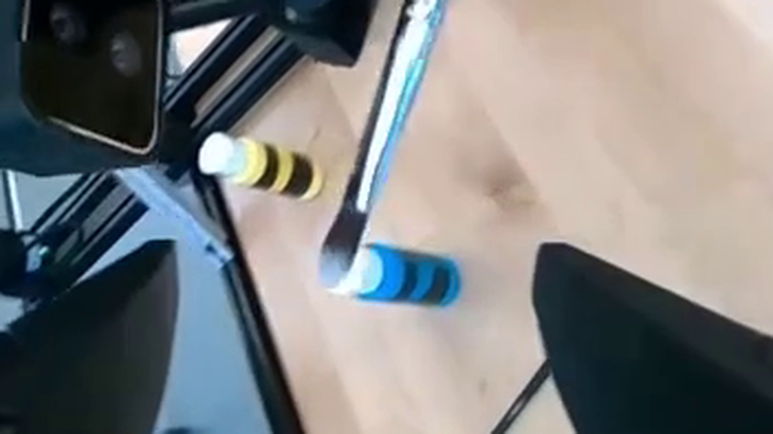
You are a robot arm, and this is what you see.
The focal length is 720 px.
Input: Check the distance from my fingertips to the white cap at (223, 153). (in cm) Return JSON.
Output: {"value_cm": 38.8}
